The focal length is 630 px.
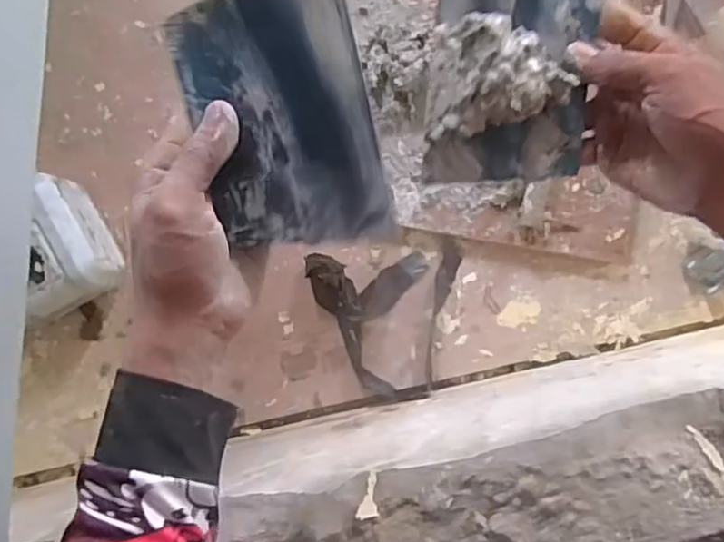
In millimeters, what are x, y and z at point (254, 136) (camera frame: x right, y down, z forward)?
(-57, -71, 336)

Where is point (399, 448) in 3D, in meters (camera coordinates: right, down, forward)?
(0.033, 0.157, 0.554)

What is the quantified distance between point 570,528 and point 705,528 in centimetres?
9.2

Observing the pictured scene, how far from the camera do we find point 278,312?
780 millimetres

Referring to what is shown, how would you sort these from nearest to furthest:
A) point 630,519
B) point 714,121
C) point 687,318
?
point 714,121 < point 630,519 < point 687,318

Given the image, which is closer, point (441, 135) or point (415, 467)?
point (441, 135)

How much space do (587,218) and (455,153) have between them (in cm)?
39.6

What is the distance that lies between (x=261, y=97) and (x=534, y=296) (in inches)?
19.49

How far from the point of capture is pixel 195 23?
0.326 metres

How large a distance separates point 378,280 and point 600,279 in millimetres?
258

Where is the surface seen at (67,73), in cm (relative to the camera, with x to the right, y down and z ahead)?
(-39.2, -26.3, 84.8)

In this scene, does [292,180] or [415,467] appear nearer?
[292,180]

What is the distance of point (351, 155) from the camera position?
323mm

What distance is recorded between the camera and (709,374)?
53.2cm

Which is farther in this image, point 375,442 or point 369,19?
point 369,19

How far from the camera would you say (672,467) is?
46.2cm

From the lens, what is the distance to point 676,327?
0.718 m

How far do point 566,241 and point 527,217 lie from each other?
0.056 metres

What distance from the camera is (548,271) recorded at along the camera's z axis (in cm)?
73.4

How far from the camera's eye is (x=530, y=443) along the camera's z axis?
480 millimetres

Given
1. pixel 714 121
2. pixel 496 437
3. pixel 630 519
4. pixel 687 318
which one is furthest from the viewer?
pixel 687 318

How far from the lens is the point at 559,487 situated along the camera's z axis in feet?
1.534

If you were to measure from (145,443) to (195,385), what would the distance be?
0.039 metres
